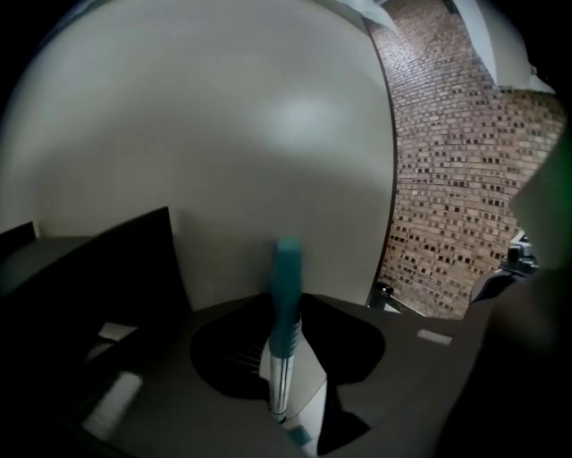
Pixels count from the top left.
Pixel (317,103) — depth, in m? 0.088 m.
